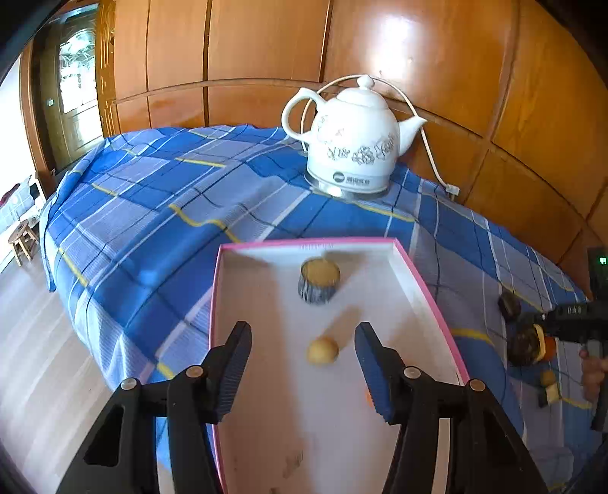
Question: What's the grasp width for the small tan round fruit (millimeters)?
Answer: 24

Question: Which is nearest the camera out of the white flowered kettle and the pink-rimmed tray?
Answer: pink-rimmed tray

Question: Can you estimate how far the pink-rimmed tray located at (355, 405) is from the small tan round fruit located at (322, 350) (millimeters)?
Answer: 52

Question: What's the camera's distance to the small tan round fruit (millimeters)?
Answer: 160

